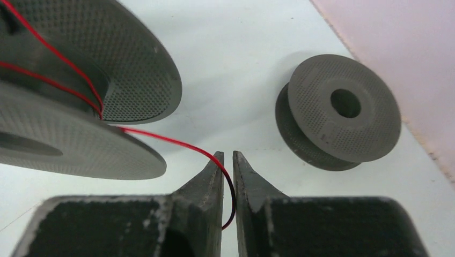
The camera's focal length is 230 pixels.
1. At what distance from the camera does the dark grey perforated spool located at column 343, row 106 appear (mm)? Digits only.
393
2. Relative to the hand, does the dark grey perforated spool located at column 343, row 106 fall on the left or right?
right
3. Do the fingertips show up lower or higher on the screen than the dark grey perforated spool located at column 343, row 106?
lower
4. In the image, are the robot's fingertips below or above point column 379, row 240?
above
